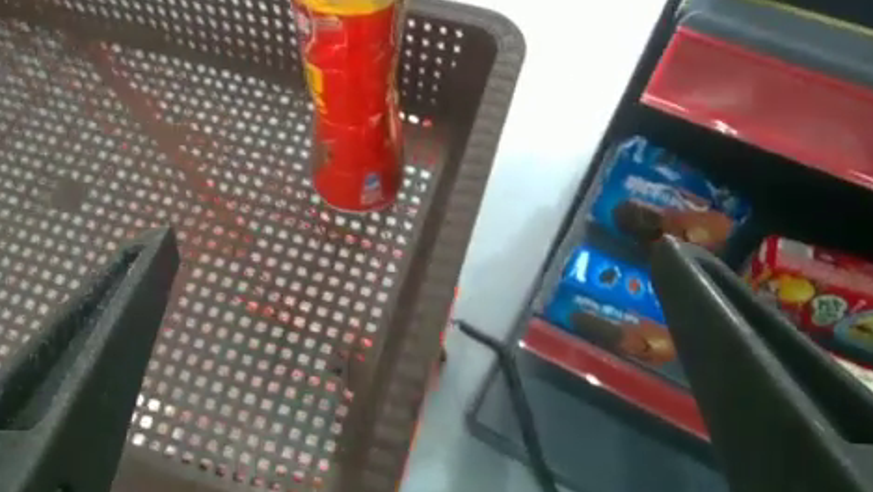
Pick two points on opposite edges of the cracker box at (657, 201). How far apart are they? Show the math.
Physical size ≈ 14.6 cm
Edge pixels: (604, 173), (728, 239)
Size in the image = sqrt((728 - 604)^2 + (239 - 173)^2) = 140 px
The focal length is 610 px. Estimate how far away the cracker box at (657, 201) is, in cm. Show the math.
Depth = focal length * physical size / size in the image = 610 * 14.6 / 140 = 63.6 cm
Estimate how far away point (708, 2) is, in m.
0.309
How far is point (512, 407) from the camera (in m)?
1.075
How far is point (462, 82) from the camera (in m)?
0.420
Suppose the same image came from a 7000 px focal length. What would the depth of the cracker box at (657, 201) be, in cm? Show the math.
Depth = focal length * physical size / size in the image = 7000 * 14.6 / 140 = 730.0 cm
